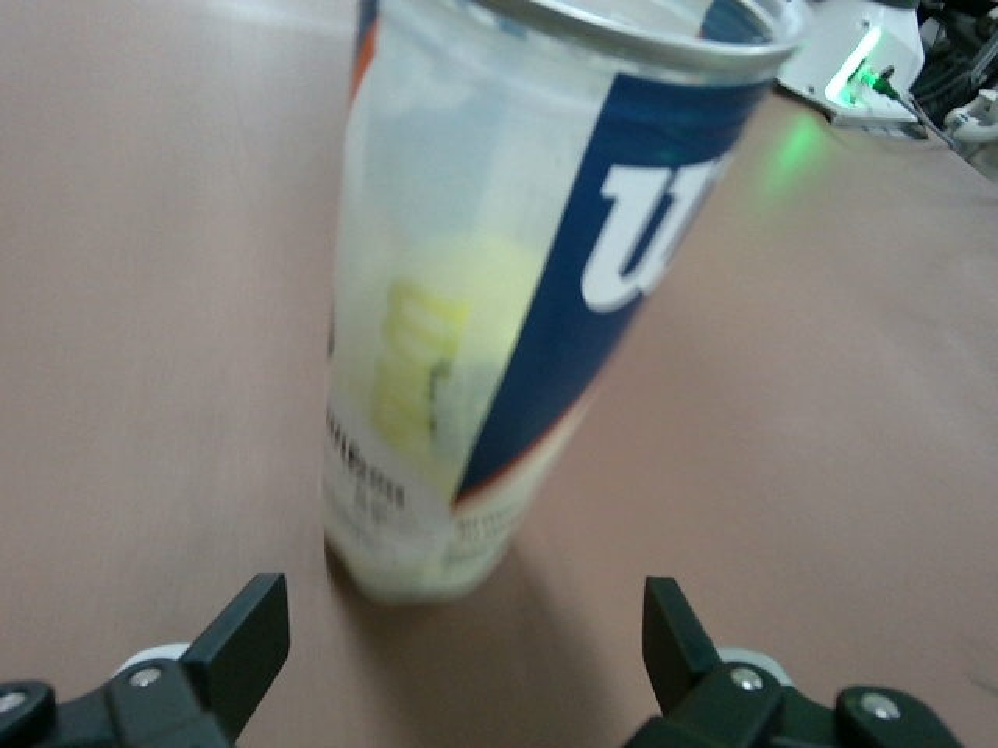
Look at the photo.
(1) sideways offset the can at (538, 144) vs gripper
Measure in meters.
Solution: right 0.016 meters
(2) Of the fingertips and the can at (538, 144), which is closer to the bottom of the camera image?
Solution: the fingertips
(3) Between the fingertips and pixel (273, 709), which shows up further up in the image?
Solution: the fingertips
